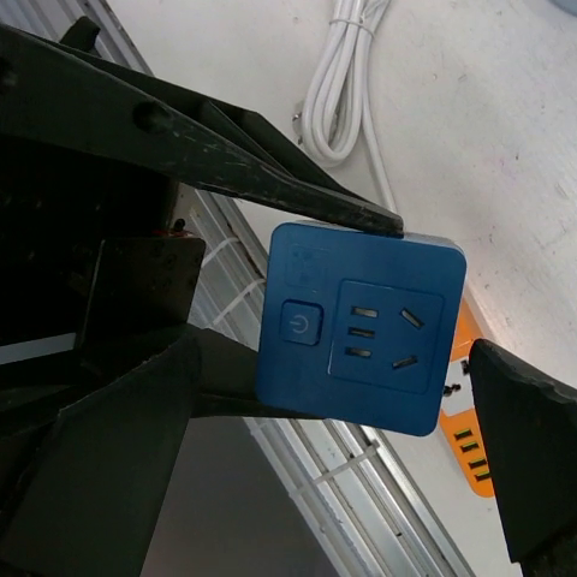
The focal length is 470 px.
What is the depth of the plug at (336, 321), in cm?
14.3
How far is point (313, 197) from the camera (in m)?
0.141
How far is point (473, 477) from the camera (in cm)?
32.4
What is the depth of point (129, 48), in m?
0.440
